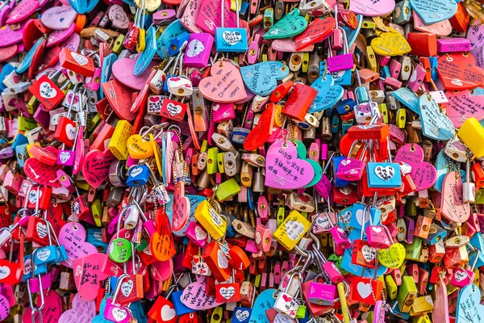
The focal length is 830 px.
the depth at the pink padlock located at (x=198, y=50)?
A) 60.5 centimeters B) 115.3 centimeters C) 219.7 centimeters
B)

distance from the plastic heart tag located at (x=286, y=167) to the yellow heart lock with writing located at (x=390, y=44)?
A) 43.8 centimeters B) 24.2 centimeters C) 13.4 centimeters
B)

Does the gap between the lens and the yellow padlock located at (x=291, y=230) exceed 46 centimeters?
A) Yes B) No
A)

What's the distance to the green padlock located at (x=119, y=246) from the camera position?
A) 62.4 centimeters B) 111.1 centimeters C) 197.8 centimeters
B)

